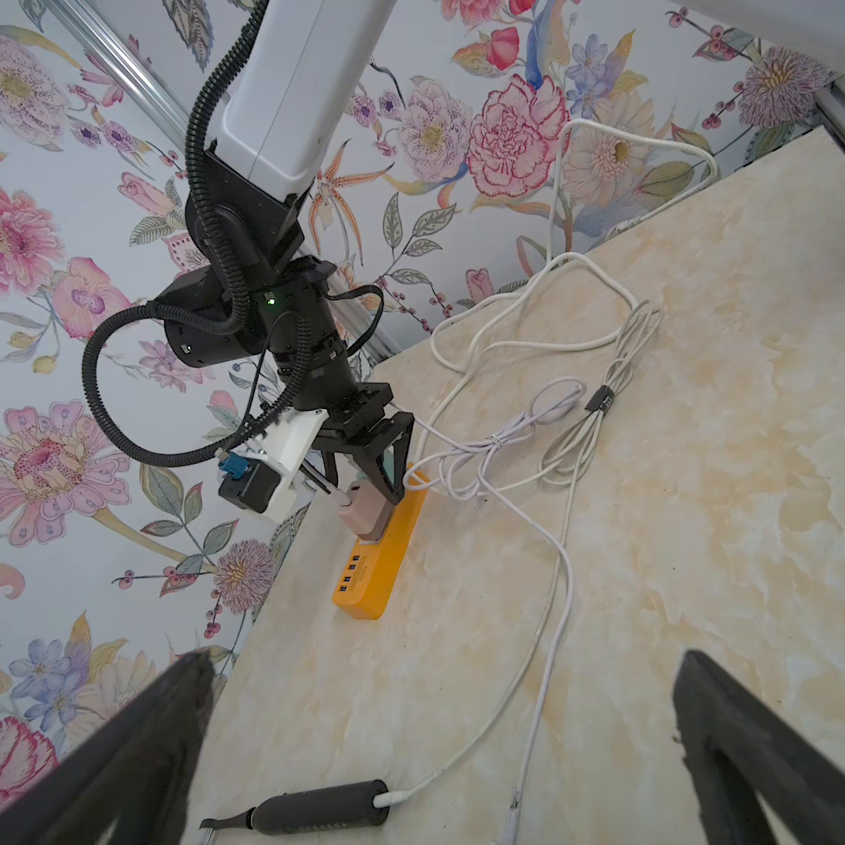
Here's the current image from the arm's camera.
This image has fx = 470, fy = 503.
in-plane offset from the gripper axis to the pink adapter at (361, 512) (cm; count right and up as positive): [-8.2, -20.4]
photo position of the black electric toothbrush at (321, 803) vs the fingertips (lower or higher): lower
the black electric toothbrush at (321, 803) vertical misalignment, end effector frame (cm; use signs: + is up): -30.6
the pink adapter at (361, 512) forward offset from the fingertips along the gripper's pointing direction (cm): 31.0
